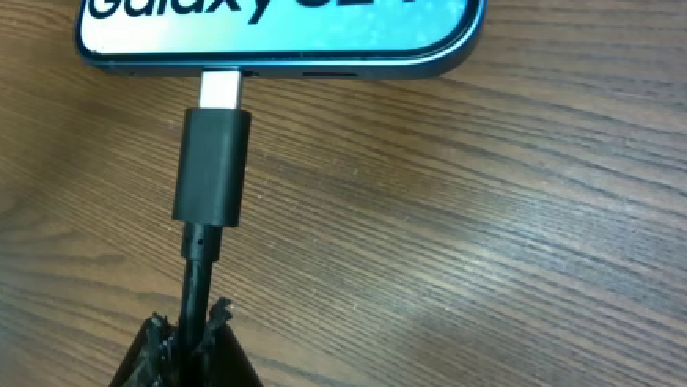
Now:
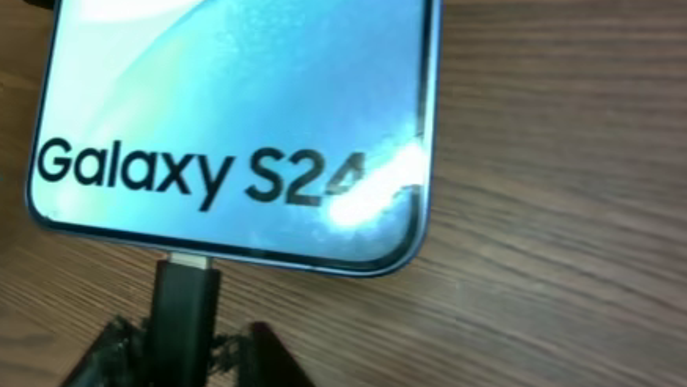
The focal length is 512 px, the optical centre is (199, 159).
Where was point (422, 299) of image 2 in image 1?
[497, 220]
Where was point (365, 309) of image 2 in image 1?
[436, 230]
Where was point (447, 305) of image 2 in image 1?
[524, 227]
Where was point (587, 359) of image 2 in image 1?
[681, 281]
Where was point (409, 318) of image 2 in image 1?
[483, 239]
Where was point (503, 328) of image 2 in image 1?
[586, 249]
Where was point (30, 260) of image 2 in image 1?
[102, 186]
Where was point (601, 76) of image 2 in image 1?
out of view
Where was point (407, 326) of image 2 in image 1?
[481, 247]
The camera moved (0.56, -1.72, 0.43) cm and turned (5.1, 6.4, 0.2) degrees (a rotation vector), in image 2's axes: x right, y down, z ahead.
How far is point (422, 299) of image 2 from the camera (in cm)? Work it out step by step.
In image 1: (497, 220)
Lens distortion: small
Corrected for the turn = (497, 220) rotated by (-5.1, -6.4, -0.2) degrees = (429, 261)
Disparity in y = 261 − 299 = -38 px
Pixels from centre = 261 − 159 = 102 px
Depth = (focal length × move down − pixels from centre × move ahead) ÷ disparity = (512 × (-1.72) − 102 × 0.43) ÷ (-38) = (-880.64 − 43.86) ÷ (-38) = -924.5 ÷ (-38) = 24.3 cm
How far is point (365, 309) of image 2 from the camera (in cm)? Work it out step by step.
In image 1: (436, 230)
Lens distortion: small
Corrected for the turn = (436, 230) rotated by (-5.1, -6.4, -0.2) degrees = (373, 272)
Disparity in y = 272 − 309 = -37 px
Pixels from centre = 272 − 159 = 113 px
Depth = (focal length × move down − pixels from centre × move ahead) ÷ disparity = (512 × (-1.72) − 113 × 0.43) ÷ (-37) = (-880.64 − 48.59) ÷ (-37) = -929.23 ÷ (-37) = 25.1 cm
